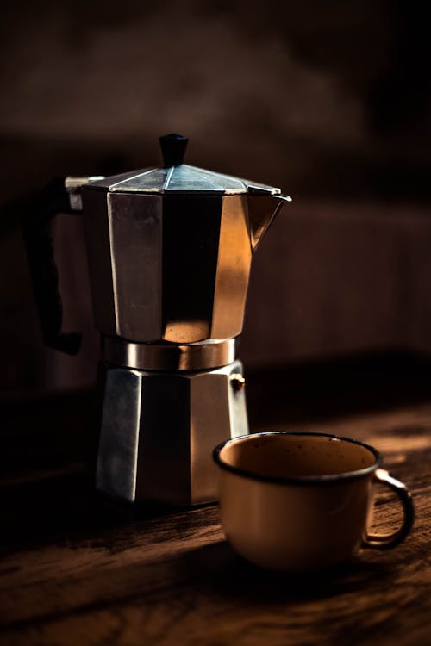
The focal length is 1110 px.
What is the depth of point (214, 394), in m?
0.664
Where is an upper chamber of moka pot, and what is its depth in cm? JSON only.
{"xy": [172, 250], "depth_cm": 63.2}
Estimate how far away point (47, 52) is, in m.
0.897
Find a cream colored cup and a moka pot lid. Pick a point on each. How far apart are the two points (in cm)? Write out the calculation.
Cream colored cup: at (302, 499), depth ≈ 54.3 cm
Moka pot lid: at (180, 177), depth ≈ 64.1 cm
Difference across the image ≈ 18.2 cm
Depth difference = 64.1 - 54.3 = 9.8 cm
Distance = sqrt(difference across the image^2 + depth difference^2) = sqrt(18.2^2 + 9.8^2) = 20.7 cm
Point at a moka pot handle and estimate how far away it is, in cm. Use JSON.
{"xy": [46, 260], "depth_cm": 69.4}
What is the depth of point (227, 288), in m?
0.657
